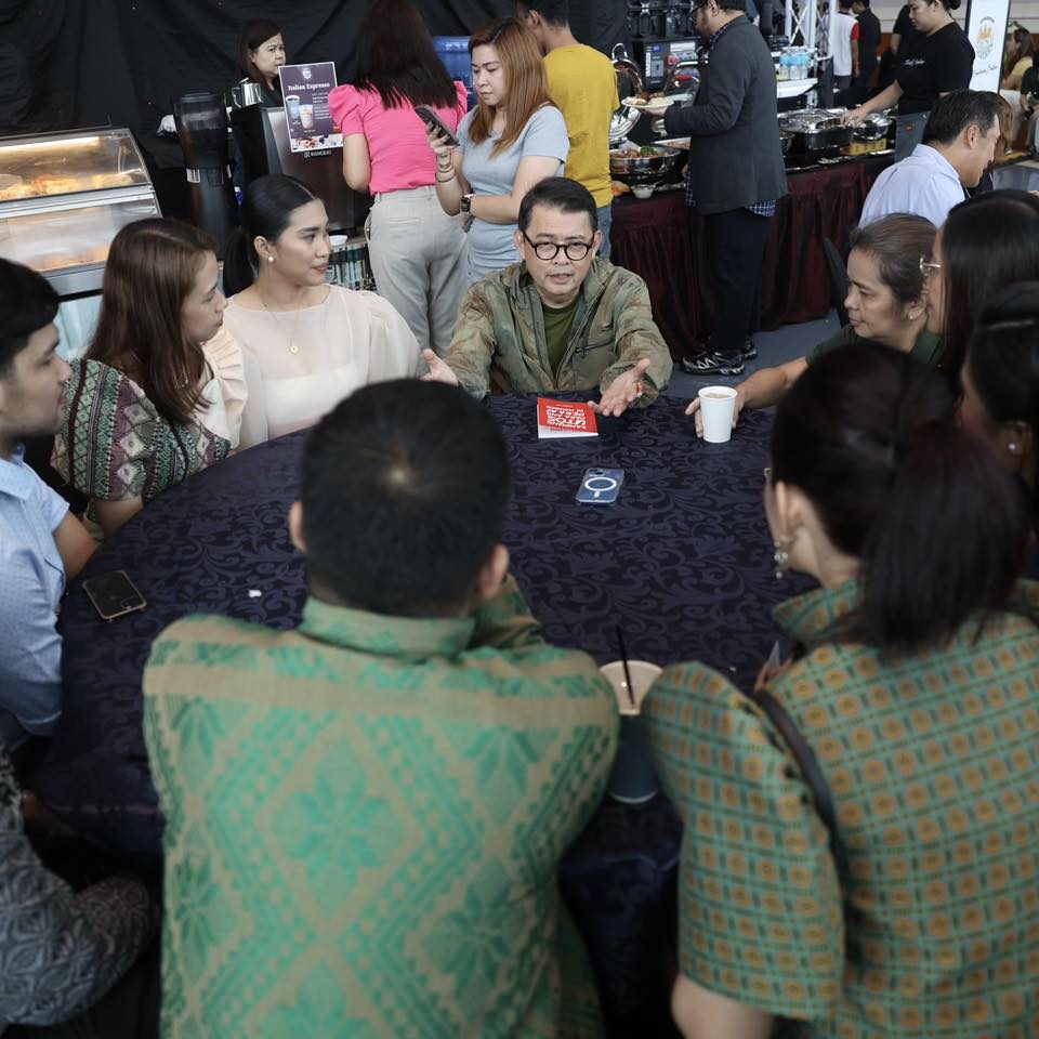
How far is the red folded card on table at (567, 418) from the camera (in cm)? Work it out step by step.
Opposite edges: (537, 418), (597, 418)
Real size ≈ 13.1 cm
Size in pixels = 597 − 537 = 60 px
Focal length ≈ 1020 px
Depth = focal length × real size / size in pixels = 1020 × 13.1 / 60 = 222.7 cm
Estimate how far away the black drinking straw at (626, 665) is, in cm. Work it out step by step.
Opposite edges: (618, 625), (632, 705)
Real size ≈ 9.9 cm
Size in pixels = √((632 − 618)² + (705 − 625)²) = 81 px
Depth = focal length × real size / size in pixels = 1020 × 9.9 / 81 = 124.7 cm
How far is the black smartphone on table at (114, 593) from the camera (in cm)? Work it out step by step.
Opposite edges: (90, 603), (137, 586)
Real size ≈ 7.9 cm
Size in pixels = √((137 − 90)² + (603 − 586)²) = 50 px
Depth = focal length × real size / size in pixels = 1020 × 7.9 / 50 = 161.2 cm
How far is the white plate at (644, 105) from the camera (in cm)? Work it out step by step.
Opposite edges: (621, 103), (674, 103)
Real size ≈ 26.0 cm
Size in pixels = 674 − 621 = 53 px
Depth = focal length × real size / size in pixels = 1020 × 26.0 / 53 = 500.4 cm
